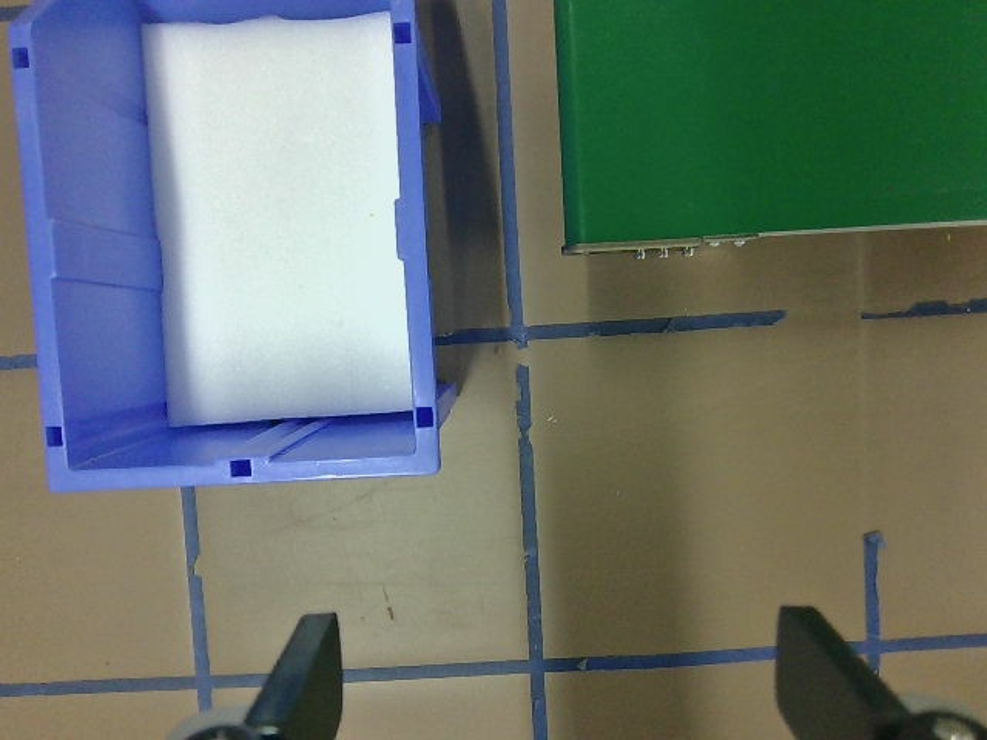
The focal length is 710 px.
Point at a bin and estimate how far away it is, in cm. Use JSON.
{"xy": [424, 309], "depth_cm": 35.6}
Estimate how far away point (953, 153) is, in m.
0.408
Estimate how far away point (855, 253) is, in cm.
48.2
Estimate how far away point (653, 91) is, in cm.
41.0
